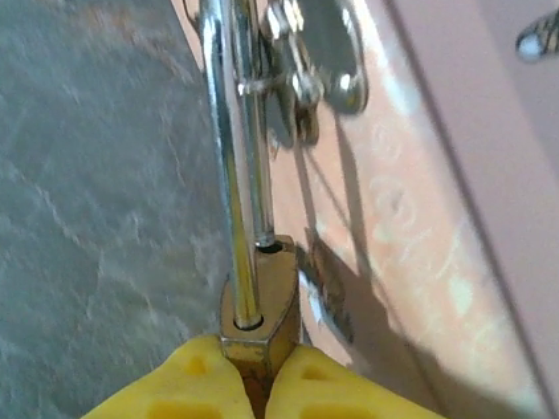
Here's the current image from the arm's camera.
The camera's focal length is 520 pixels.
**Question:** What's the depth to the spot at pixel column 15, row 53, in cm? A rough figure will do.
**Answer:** It's about 12 centimeters away.

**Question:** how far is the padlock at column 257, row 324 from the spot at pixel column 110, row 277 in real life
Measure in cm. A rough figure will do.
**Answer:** I'd say 6 centimeters.

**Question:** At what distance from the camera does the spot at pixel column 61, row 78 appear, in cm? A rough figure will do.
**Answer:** Its depth is about 13 centimeters.

